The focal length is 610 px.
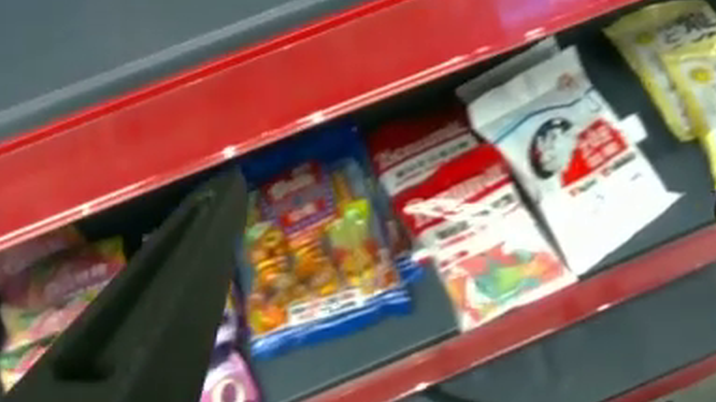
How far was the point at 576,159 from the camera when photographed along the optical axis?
613 millimetres

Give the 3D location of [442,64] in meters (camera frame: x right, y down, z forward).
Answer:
(0.037, -0.059, 0.267)

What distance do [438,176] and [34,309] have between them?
0.465 m

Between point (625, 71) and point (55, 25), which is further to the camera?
point (625, 71)

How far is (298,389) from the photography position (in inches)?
23.91

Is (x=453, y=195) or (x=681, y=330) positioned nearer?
(x=453, y=195)

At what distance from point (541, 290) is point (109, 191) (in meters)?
0.435

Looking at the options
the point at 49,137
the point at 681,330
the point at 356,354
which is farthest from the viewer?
the point at 681,330

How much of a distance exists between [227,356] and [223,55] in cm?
43.3

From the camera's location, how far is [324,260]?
2.087 feet

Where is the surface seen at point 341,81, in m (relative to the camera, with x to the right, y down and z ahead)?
(-0.006, -0.050, 0.265)

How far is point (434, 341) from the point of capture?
0.597 meters

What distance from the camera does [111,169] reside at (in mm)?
273

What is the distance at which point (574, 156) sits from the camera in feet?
2.016

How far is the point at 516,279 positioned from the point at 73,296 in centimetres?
47.7

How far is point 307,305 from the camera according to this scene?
2.022 ft

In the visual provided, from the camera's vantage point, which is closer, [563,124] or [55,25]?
[55,25]

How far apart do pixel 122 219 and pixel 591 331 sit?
700 mm

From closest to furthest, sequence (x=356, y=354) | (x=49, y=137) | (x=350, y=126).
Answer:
(x=49, y=137) → (x=356, y=354) → (x=350, y=126)

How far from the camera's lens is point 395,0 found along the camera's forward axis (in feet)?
0.841

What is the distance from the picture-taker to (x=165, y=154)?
0.892 ft

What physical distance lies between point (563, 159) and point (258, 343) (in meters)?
0.359

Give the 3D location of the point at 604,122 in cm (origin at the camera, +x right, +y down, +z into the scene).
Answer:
(26.0, -8.2, 62.1)
